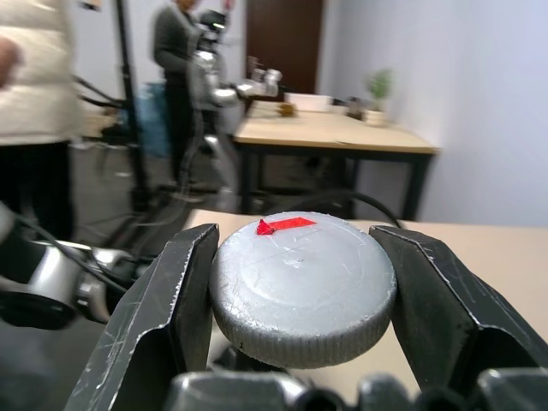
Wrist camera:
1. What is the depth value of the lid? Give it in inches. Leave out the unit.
3.2
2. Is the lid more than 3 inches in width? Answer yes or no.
No
